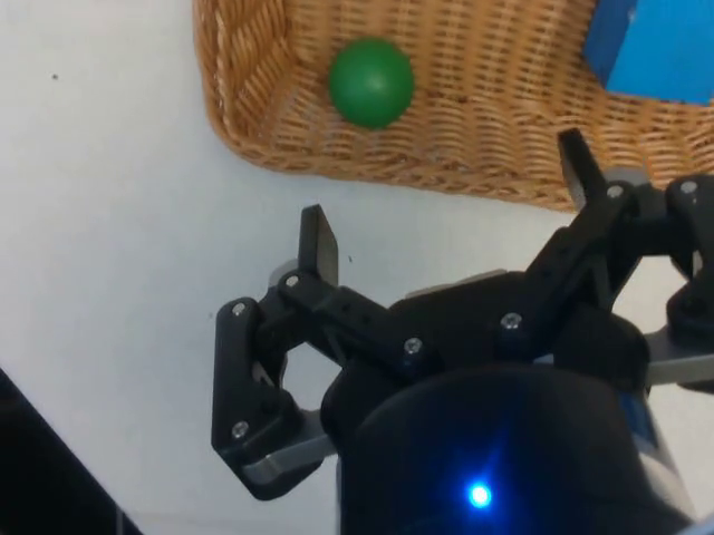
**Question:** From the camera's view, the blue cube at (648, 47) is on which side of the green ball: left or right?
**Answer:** right

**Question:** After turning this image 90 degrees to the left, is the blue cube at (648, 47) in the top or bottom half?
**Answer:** top

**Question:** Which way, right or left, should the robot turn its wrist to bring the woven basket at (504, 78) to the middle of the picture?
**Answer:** right

